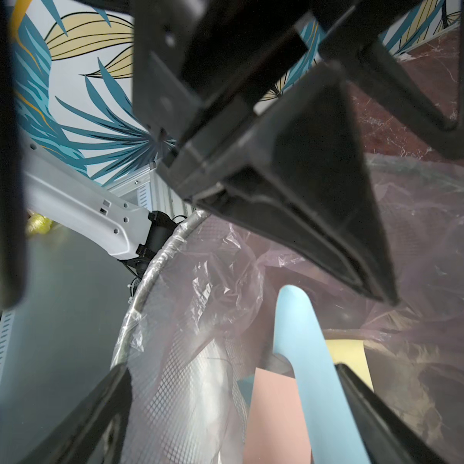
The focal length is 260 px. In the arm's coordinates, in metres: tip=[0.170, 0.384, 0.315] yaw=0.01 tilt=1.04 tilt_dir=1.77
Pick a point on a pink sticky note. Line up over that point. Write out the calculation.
Pink sticky note: at (277, 440)
Where the gripper would land: (287, 389)
Offset right in the image ≈ -0.010 m
Offset up in the image ≈ -0.033 m
Image right, in the arm's axes = (cos(yaw), sin(yaw)) = (cos(0.01), sin(0.01)) = (1.000, 0.010)
Image up, in the arm's axes = (-sin(yaw), cos(yaw)) = (-0.010, 1.000)
Move = offset right · image right + offset up · image up = -0.010 · (1.000, 0.010) + (-0.033) · (-0.010, 1.000) = (-0.010, -0.033) m
Goal = tip + move = (0.170, 0.384) + (-0.010, -0.033) = (0.160, 0.351) m
Length of the move = √((-0.010)² + (-0.033)²) = 0.034 m
Lined up to begin with (within 0.02 m)? 0.034 ≥ 0.02, so no
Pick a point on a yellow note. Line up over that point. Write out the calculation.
Yellow note: at (346, 350)
Where the gripper would land: (287, 389)
Offset right in the image ≈ 0.057 m
Offset up in the image ≈ 0.033 m
Image right, in the arm's axes = (cos(yaw), sin(yaw)) = (cos(0.01), sin(0.01)) = (1.000, 0.010)
Image up, in the arm's axes = (-sin(yaw), cos(yaw)) = (-0.010, 1.000)
Move = offset right · image right + offset up · image up = 0.057 · (1.000, 0.010) + 0.033 · (-0.010, 1.000) = (0.057, 0.034) m
Goal = tip + move = (0.170, 0.384) + (0.057, 0.034) = (0.227, 0.418) m
Length of the move = √(0.057² + 0.034²) = 0.066 m
Lined up to begin with (within 0.02 m)? 0.066 ≥ 0.02, so no
